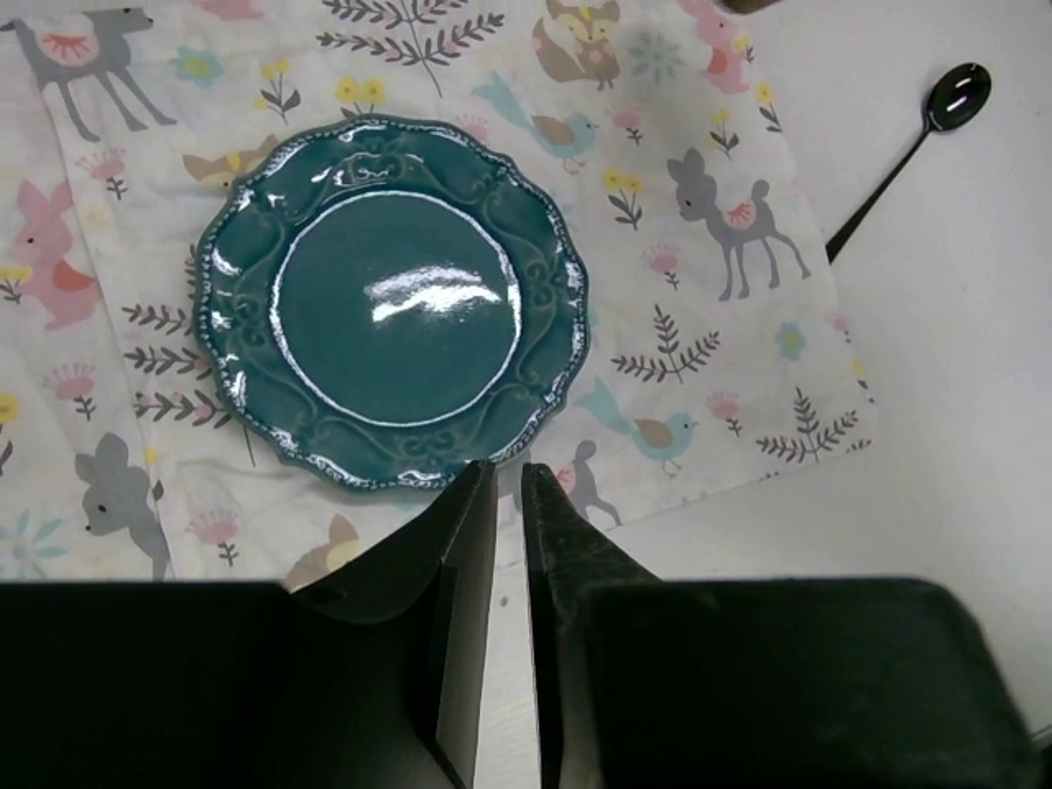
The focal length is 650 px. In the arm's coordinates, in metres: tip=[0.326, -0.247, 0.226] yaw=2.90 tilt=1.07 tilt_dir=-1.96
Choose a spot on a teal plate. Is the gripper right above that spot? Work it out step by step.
Teal plate: at (392, 299)
Spot straight below the gripper: (422, 494)
Error right in the image ≈ -0.020 m
Error up in the image ≈ 0.106 m
Image right, in the arm's axes = (cos(yaw), sin(yaw)) = (cos(2.90), sin(2.90)) = (-0.971, 0.239)
Image up, in the arm's axes = (-sin(yaw), cos(yaw)) = (-0.239, -0.971)
Move = error right × image right + error up × image up = -0.020 × (-0.971, 0.239) + 0.106 × (-0.239, -0.971) = (-0.006, -0.108) m
New position = tip + move = (0.326, -0.247) + (-0.006, -0.108) = (0.320, -0.355) m
Distance to move = √((-0.006)² + (-0.108)²) = 0.108 m
Lined up (within 0.02 m)? 0.108 ≥ 0.02, so no
